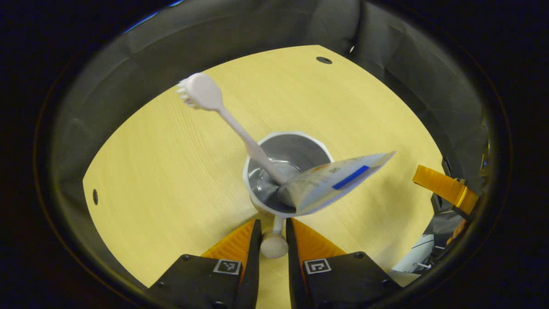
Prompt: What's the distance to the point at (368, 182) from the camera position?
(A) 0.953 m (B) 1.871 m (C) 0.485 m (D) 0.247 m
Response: (D) 0.247 m

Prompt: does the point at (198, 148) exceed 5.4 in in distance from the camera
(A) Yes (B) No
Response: (A) Yes

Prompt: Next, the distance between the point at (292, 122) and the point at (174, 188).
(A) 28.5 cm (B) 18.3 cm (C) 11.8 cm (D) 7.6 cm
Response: (A) 28.5 cm

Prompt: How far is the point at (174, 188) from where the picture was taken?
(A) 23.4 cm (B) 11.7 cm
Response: (A) 23.4 cm

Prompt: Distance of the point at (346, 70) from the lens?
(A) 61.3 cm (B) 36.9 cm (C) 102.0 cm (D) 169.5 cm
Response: (B) 36.9 cm

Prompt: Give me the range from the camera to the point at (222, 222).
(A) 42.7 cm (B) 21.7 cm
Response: (B) 21.7 cm

